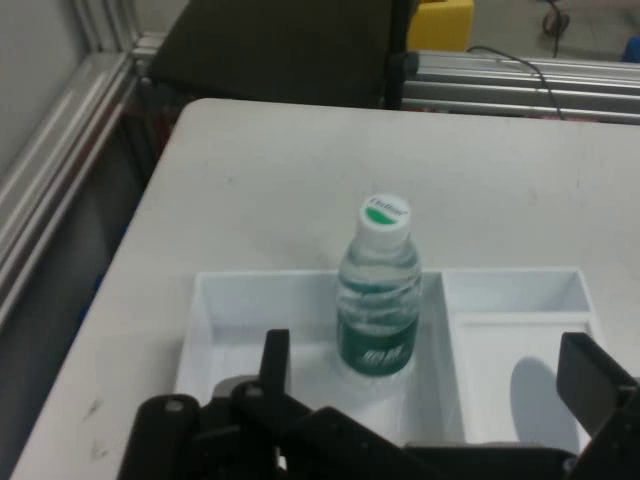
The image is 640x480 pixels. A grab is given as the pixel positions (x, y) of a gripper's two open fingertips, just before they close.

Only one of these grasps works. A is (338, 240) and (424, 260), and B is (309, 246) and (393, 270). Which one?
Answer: A

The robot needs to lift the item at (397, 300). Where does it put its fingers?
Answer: [[335, 249], [431, 250]]

